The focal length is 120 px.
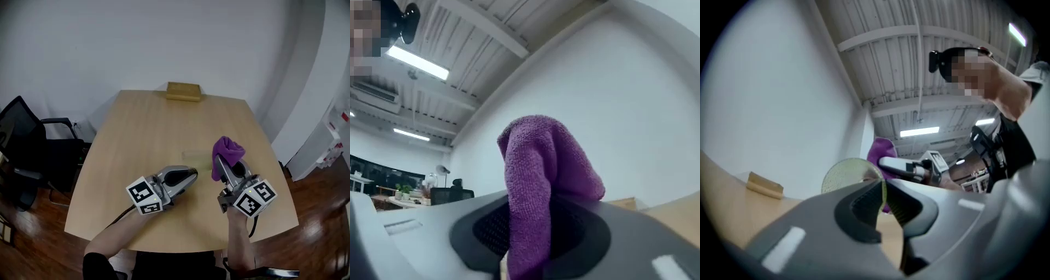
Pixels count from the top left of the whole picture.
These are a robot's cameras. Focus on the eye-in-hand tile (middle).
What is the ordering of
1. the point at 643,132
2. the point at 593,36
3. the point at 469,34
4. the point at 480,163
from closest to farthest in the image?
the point at 643,132, the point at 593,36, the point at 469,34, the point at 480,163

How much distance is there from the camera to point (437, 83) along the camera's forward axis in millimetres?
1921

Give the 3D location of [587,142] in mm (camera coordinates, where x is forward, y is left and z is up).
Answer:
(765, -427, -21)

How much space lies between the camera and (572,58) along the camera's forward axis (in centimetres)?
97.8

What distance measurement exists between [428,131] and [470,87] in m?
2.600

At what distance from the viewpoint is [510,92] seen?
170.2 centimetres

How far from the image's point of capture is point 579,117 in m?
0.844

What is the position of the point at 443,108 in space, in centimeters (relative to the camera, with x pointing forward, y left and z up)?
(273.5, 212.7, 78.0)

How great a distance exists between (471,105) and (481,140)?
2.786 ft

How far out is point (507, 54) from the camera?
161.5 cm

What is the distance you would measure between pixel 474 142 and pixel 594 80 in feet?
7.295

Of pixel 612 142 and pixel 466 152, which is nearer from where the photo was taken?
pixel 612 142

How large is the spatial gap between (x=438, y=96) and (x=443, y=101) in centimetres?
58.9

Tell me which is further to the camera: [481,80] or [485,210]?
[481,80]

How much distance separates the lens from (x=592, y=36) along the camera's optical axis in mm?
819

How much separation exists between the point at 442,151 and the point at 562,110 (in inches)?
175.53

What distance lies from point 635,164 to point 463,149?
10.315ft

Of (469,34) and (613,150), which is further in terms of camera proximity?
(469,34)

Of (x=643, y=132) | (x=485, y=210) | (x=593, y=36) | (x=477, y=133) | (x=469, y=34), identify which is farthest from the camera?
(x=477, y=133)

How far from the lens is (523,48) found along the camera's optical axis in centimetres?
129.6

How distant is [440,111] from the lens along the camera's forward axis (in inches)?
111.95

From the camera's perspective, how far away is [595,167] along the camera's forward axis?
688 millimetres

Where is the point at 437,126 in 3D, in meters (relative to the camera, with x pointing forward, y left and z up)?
(3.151, 2.600, 0.382)
